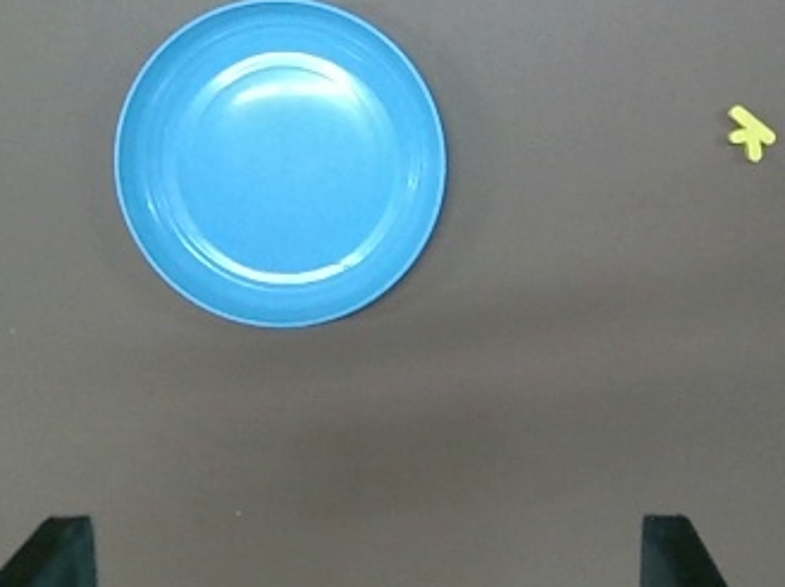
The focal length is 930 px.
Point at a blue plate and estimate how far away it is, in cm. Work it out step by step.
Pixel: (282, 130)
Opposite edges: (118, 162), (444, 162)
Span in pixels = 444 - 118 = 326 px
Actual span: about 19.5 cm
Depth = focal length * actual span / span in pixels = 930 * 19.5 / 326 = 55.6 cm
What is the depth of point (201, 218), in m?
0.57
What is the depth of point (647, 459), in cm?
59.6
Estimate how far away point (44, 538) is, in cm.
14.1
